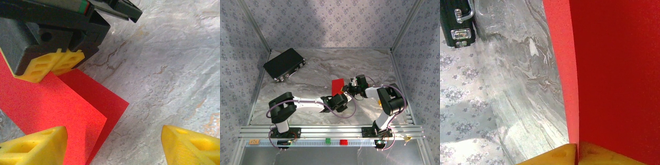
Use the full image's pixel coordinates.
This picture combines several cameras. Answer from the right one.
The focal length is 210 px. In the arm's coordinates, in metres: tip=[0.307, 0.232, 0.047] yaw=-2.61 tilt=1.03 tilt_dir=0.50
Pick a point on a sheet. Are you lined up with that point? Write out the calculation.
Sheet: at (616, 43)
Spot straight below the gripper: (603, 139)
Offset right in the image ≈ -0.002 m
Offset up in the image ≈ 0.048 m
Image right, in the arm's axes = (cos(yaw), sin(yaw)) = (cos(-2.61), sin(-2.61)) = (-0.862, -0.507)
Image up, in the arm's axes = (-sin(yaw), cos(yaw)) = (0.507, -0.862)
Move = offset right * image right + offset up * image up = -0.002 * (-0.862, -0.507) + 0.048 * (0.507, -0.862) = (0.026, -0.040) m
Goal = tip + move = (0.307, 0.232) + (0.026, -0.040) = (0.333, 0.192) m
Distance to move = sqrt(0.026^2 + (-0.040)^2) = 0.048 m
Lined up (within 0.02 m)? 0.048 >= 0.02, so no
